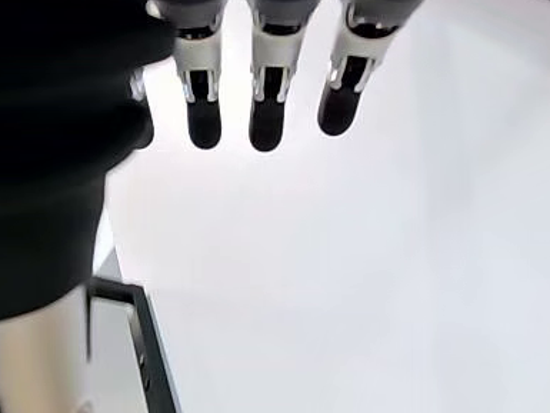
Seen from the camera, the spot at (483, 95) lies at a depth of 38.6 cm.
Between the spot at (25, 73) and the spot at (505, 139), the lens is nearest to the spot at (25, 73).
Out of the spot at (500, 160) and the spot at (82, 319), closest to the camera is the spot at (82, 319).
In the real scene, the spot at (500, 160) and the spot at (483, 95) are separated by 5.9 cm, point to point.
Going straight from the spot at (433, 153) to the spot at (412, 195) covers 3.6 cm.
The spot at (82, 319) lies at a distance from the spot at (25, 73) of about 4.1 cm.
The camera's distance to the spot at (433, 153) comes out to 39.5 cm.
